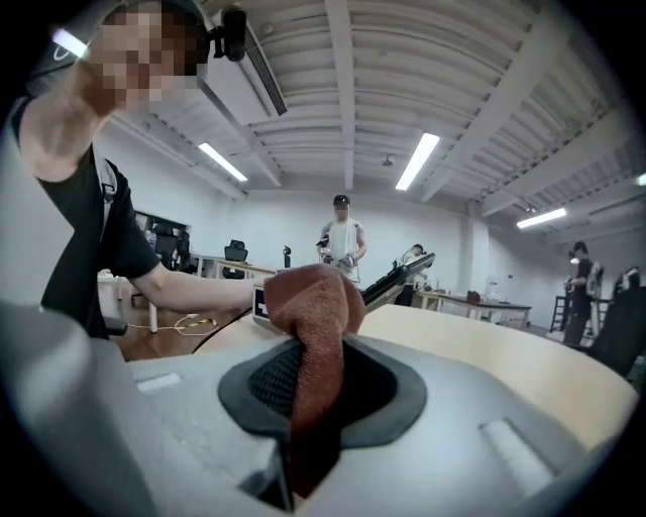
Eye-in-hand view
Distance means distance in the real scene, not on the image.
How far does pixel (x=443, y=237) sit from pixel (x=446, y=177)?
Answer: about 4.8 feet
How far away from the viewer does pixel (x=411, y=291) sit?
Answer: about 8.3 feet
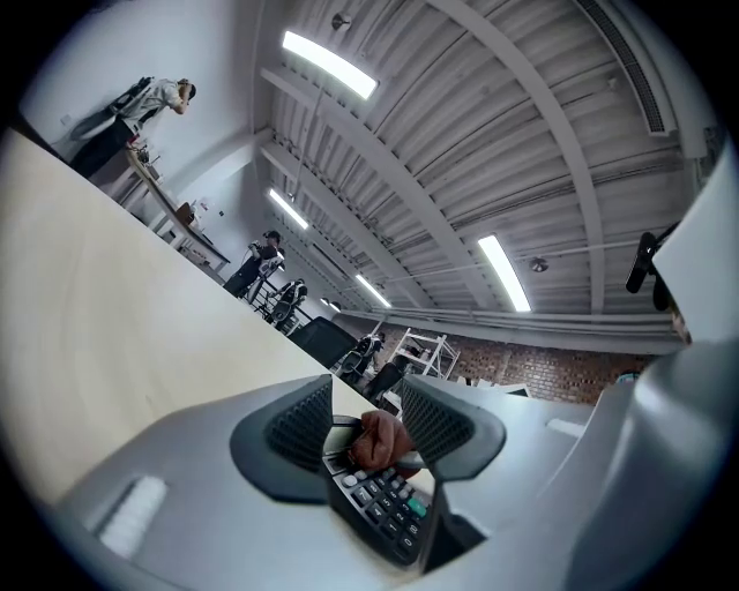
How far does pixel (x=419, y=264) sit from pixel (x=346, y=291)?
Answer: about 7.6 feet
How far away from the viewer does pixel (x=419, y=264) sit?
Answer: about 11.6 feet
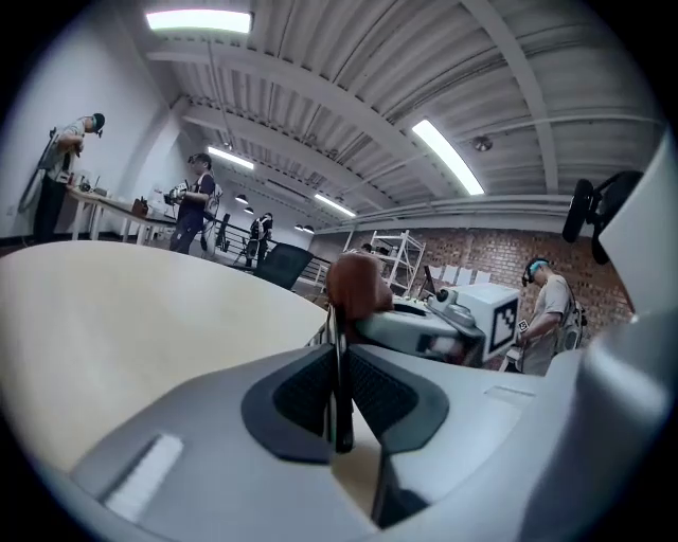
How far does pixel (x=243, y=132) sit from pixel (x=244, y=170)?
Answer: about 7.1 feet
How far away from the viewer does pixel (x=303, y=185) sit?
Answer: about 14.9 feet
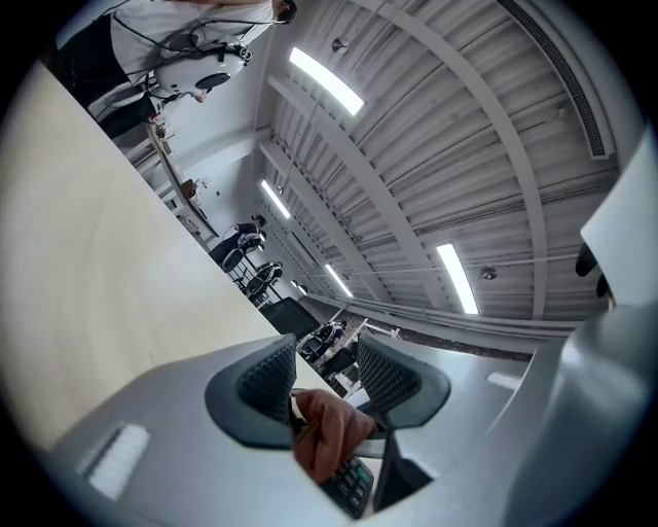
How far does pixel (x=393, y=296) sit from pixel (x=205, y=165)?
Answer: about 18.3 feet
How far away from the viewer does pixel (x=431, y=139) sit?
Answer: about 4.4 feet
